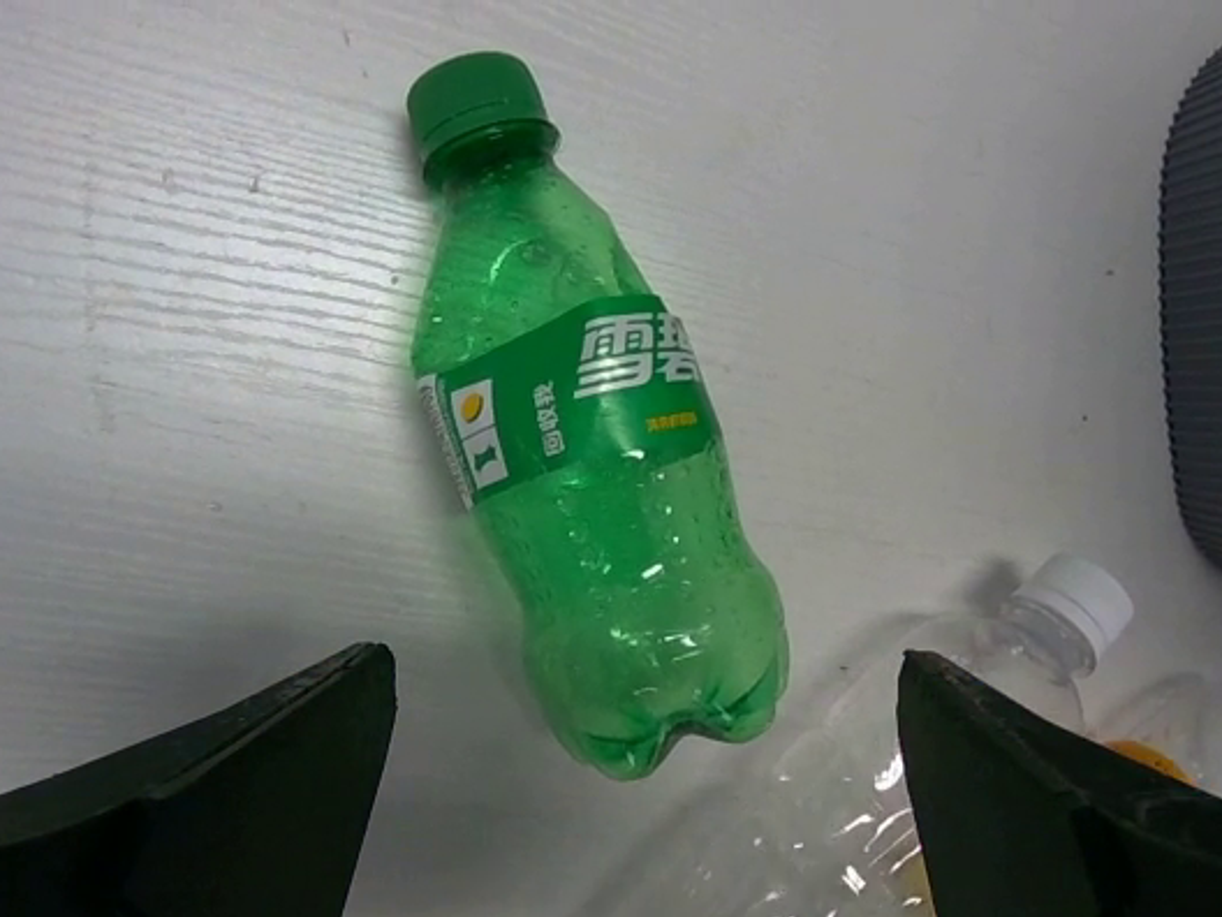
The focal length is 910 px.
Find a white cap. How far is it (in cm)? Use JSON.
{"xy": [1075, 589], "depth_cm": 26.1}
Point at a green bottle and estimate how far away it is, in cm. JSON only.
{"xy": [556, 369], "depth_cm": 18.1}
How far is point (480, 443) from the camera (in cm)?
19.0
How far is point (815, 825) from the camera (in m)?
0.286
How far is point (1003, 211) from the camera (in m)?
0.280
